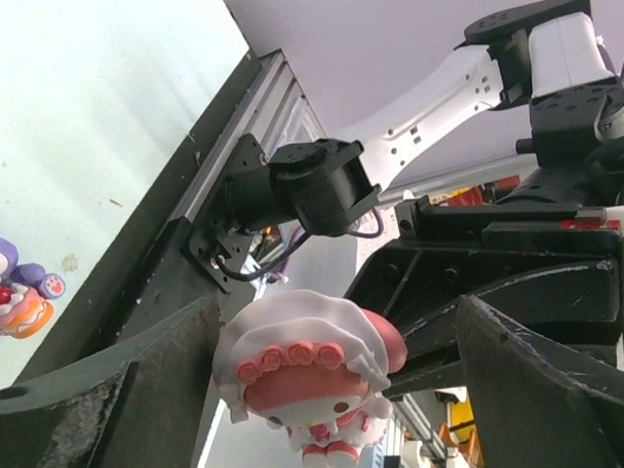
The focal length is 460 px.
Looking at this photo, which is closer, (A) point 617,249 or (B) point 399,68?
(A) point 617,249

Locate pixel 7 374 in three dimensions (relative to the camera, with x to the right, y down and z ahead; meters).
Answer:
(-0.176, 0.081, 0.272)

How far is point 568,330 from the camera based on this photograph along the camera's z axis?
161 mm

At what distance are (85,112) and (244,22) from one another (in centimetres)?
37.2

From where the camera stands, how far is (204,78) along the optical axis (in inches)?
20.34

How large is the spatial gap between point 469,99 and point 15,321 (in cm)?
41.9

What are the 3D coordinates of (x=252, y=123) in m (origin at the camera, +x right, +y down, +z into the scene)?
(-0.072, -0.136, 0.576)

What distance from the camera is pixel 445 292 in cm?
19.0

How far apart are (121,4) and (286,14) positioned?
0.915ft

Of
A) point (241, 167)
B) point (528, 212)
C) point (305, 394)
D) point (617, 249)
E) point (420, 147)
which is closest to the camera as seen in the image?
point (305, 394)

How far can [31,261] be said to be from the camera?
0.301 m

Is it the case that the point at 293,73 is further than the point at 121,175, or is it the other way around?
the point at 293,73

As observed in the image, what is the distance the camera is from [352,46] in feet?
2.195

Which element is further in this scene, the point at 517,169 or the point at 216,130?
the point at 517,169

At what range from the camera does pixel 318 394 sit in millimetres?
125

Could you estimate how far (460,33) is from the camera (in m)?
0.633

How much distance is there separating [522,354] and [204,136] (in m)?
0.457

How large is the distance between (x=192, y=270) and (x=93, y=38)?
207mm

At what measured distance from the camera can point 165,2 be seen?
1.594ft

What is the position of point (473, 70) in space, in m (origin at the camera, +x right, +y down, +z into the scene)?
(0.163, -0.164, 0.456)

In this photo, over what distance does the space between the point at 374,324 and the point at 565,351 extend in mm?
53

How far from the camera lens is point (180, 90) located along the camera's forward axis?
476mm

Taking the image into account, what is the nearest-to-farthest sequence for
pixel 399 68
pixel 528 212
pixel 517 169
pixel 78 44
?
pixel 528 212
pixel 78 44
pixel 399 68
pixel 517 169
